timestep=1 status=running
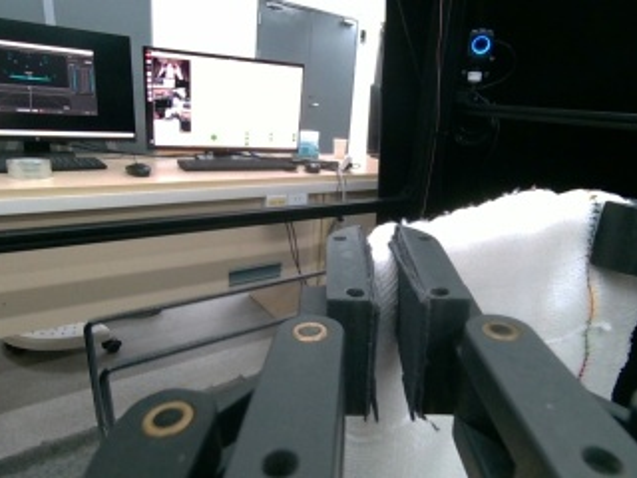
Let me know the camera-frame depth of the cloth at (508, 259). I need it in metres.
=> 0.14 m
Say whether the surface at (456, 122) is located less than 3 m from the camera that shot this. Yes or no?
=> yes
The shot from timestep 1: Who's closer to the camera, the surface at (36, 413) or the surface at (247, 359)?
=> the surface at (36, 413)
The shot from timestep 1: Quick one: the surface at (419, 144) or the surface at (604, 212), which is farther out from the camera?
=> the surface at (419, 144)
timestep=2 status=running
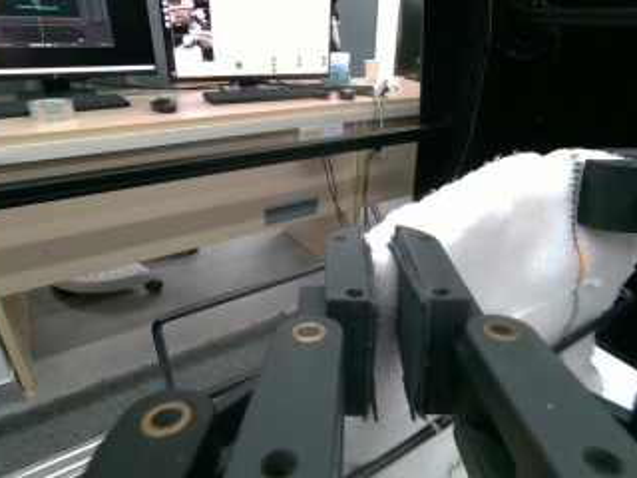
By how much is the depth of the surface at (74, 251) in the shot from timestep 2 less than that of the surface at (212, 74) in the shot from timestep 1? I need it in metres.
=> 0.38 m
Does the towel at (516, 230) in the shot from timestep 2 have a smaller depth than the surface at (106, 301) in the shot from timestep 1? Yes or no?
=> yes
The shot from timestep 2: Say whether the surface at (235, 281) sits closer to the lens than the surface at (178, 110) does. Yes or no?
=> no
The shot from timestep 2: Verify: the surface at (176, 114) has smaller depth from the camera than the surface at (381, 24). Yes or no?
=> yes
